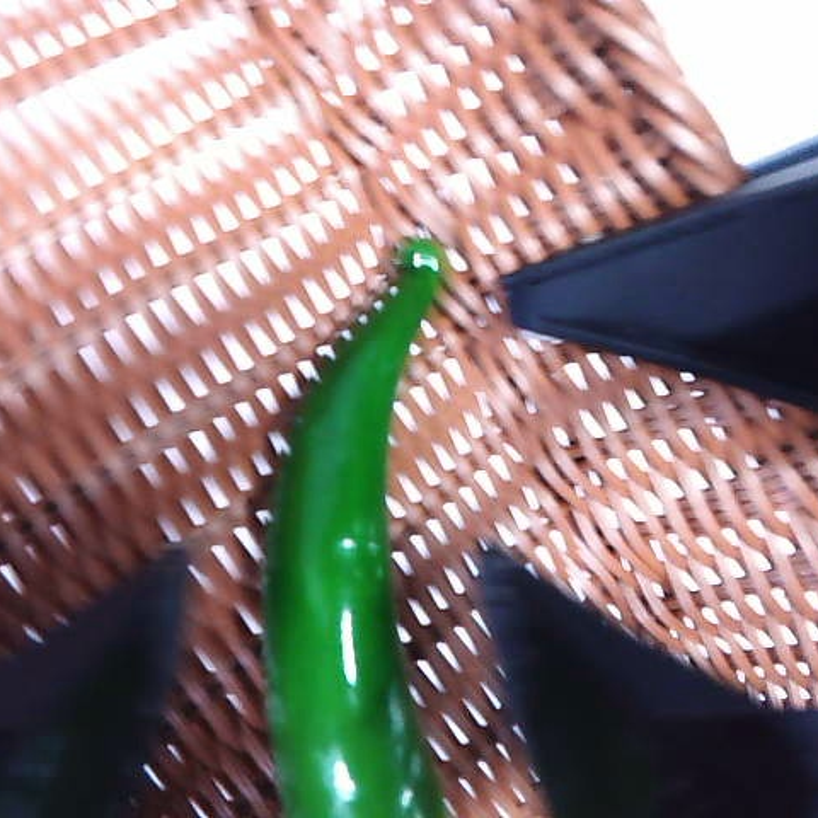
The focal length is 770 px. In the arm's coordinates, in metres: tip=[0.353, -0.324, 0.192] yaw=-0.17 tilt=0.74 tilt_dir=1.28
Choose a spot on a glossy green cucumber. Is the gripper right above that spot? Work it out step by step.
Glossy green cucumber: pixel (338, 684)
Going straight down, the gripper lands at: (334, 566)
Error right in the picture ≈ -0.003 m
Error up in the picture ≈ -0.021 m
Picture right, in the arm's axes = (cos(yaw), sin(yaw)) = (cos(-0.17), sin(-0.17)) = (0.986, -0.169)
Picture up, in the arm's axes = (-sin(yaw), cos(yaw)) = (0.169, 0.986)
Move = error right × picture right + error up × picture up = -0.003 × (0.986, -0.169) + (-0.021) × (0.169, 0.986) = (-0.007, -0.020) m
New position = tip + move = (0.353, -0.324) + (-0.007, -0.020) = (0.346, -0.344) m
Length of the move = √((-0.007)² + (-0.020)²) = 0.021 m
Lined up (within 0.02 m)? 0.021 ≥ 0.02, so no
